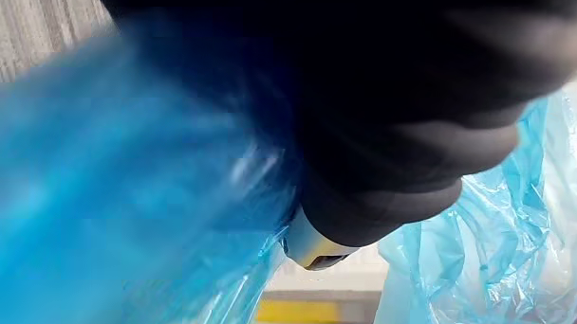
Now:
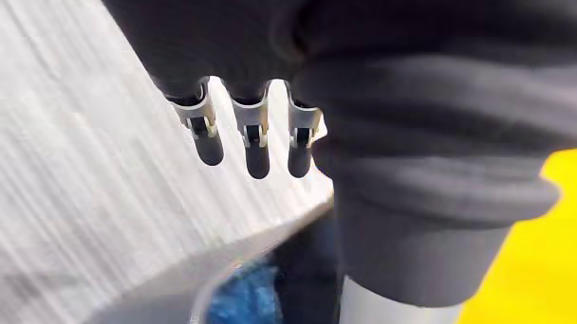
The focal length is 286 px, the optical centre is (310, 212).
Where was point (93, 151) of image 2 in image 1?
out of view
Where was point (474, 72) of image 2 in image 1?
moved
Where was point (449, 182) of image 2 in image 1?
moved
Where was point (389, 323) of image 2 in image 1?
moved
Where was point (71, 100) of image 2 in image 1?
out of view
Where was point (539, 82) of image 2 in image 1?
moved
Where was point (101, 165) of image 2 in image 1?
out of view
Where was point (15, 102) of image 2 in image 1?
out of view
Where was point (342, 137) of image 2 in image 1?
on the gripper
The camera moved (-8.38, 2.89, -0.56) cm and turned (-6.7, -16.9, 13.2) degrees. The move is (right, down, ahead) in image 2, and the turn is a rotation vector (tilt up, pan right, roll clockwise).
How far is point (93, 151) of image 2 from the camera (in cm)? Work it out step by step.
In image 1: out of view, so can't triangulate
Depth by eye ≈ 48.6 cm
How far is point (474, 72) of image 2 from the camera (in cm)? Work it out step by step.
In image 1: it moved, so can't triangulate
Depth by eye ≈ 4.8 cm
